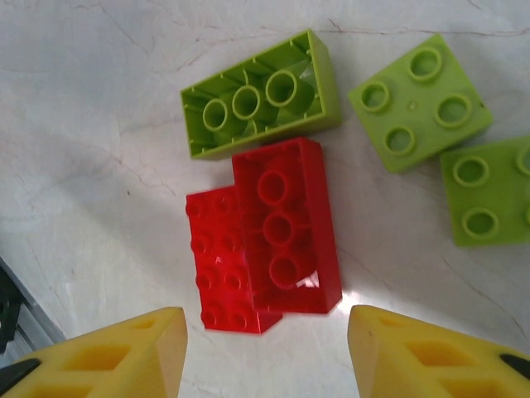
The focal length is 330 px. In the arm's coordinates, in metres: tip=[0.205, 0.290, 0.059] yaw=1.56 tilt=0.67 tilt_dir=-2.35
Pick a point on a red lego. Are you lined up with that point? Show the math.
Red lego: pixel (212, 211)
Spot straight below the gripper: (310, 292)
Offset right in the image: about -0.044 m
Offset up in the image: about 0.031 m
Image right, in the arm's axes = (cos(yaw), sin(yaw)) = (cos(1.56), sin(1.56)) = (0.011, 1.000)
Image up, in the arm's axes = (-sin(yaw), cos(yaw)) = (-1.000, 0.011)
Move = offset right * image right + offset up * image up = -0.044 * (0.011, 1.000) + 0.031 * (-1.000, 0.011) = (-0.031, -0.044) m
Goal = tip + move = (0.205, 0.290) + (-0.031, -0.044) = (0.174, 0.246) m
Distance to move = sqrt((-0.031)^2 + (-0.044)^2) = 0.054 m
Lined up (within 0.02 m)? 0.054 >= 0.02, so no
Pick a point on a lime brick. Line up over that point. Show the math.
Lime brick: pixel (486, 177)
Spot straight below the gripper: (310, 292)
Offset right in the image: about 0.056 m
Offset up in the image: about 0.041 m
Image right, in the arm's axes = (cos(yaw), sin(yaw)) = (cos(1.56), sin(1.56)) = (0.011, 1.000)
Image up, in the arm's axes = (-sin(yaw), cos(yaw)) = (-1.000, 0.011)
Move = offset right * image right + offset up * image up = 0.056 * (0.011, 1.000) + 0.041 * (-1.000, 0.011) = (-0.040, 0.056) m
Goal = tip + move = (0.205, 0.290) + (-0.040, 0.056) = (0.165, 0.346) m
Distance to move = sqrt((-0.040)^2 + 0.056^2) = 0.069 m
Lined up to begin with (within 0.02 m)? 0.069 >= 0.02, so no
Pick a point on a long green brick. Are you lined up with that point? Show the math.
Long green brick: pixel (277, 95)
Spot straight below the gripper: (310, 292)
Offset right in the image: about -0.011 m
Offset up in the image: about 0.074 m
Image right, in the arm's axes = (cos(yaw), sin(yaw)) = (cos(1.56), sin(1.56)) = (0.011, 1.000)
Image up, in the arm's axes = (-sin(yaw), cos(yaw)) = (-1.000, 0.011)
Move = offset right * image right + offset up * image up = -0.011 * (0.011, 1.000) + 0.074 * (-1.000, 0.011) = (-0.074, -0.010) m
Goal = tip + move = (0.205, 0.290) + (-0.074, -0.010) = (0.131, 0.280) m
Distance to move = sqrt((-0.074)^2 + (-0.010)^2) = 0.075 m
Lined up (within 0.02 m)? 0.075 >= 0.02, so no
